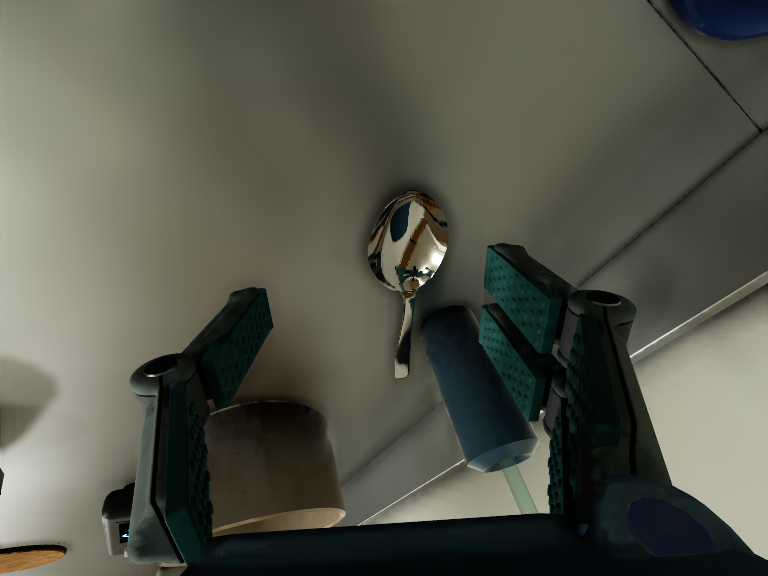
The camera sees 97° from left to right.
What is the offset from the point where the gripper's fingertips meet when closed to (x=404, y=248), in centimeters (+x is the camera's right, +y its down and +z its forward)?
(1.3, -3.1, 4.4)

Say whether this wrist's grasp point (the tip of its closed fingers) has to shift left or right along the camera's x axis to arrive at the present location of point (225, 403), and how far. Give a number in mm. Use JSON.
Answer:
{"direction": "left", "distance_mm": 44}

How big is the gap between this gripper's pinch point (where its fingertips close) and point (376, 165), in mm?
62

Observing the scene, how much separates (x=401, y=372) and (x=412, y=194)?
0.174 meters

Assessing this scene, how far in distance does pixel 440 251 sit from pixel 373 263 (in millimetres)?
34

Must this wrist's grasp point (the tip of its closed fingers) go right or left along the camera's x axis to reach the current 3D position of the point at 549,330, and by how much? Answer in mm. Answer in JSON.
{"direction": "right", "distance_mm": 48}

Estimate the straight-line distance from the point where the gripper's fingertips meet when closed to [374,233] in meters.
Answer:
0.042

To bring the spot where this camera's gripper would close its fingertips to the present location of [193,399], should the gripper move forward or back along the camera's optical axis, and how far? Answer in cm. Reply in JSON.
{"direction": "back", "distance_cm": 4.0}

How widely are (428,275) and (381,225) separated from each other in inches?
1.62

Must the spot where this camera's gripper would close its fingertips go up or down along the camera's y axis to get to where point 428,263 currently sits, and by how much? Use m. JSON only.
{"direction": "up", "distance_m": 0.023}

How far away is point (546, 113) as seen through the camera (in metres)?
0.141

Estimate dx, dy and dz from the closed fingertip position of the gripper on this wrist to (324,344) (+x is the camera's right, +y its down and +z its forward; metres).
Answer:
(-0.037, 0.027, 0.097)

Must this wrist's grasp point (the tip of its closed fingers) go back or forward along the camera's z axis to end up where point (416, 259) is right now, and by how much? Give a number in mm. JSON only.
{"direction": "forward", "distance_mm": 49}

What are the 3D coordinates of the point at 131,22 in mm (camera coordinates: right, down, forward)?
(-68, -71, 91)

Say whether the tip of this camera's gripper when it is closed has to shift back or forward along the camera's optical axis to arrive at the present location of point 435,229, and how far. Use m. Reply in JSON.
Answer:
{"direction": "forward", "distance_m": 0.033}

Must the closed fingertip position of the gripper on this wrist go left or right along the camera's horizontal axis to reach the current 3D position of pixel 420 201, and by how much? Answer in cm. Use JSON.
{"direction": "right", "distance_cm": 1.9}

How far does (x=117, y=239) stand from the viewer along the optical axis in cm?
13.6

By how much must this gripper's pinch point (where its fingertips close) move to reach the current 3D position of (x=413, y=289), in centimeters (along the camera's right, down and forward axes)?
(1.8, -1.0, 5.2)

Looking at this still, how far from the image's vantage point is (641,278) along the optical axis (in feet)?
0.705

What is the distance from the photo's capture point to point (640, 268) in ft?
0.709
